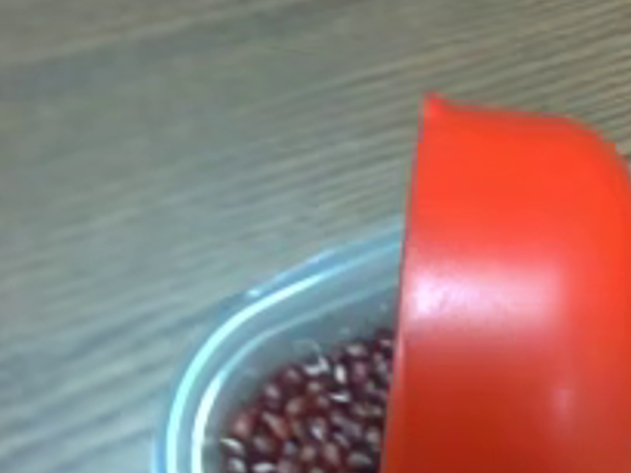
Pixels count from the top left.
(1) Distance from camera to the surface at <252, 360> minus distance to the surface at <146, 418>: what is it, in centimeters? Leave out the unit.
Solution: -5.8
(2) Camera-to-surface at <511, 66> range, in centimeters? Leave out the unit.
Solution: 33.7
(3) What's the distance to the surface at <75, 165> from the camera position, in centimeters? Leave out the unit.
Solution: 32.5
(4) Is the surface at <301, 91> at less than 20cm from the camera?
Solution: No
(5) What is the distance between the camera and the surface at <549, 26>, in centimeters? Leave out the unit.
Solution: 34.2
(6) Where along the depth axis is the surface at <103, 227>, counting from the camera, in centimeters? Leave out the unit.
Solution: 31.9
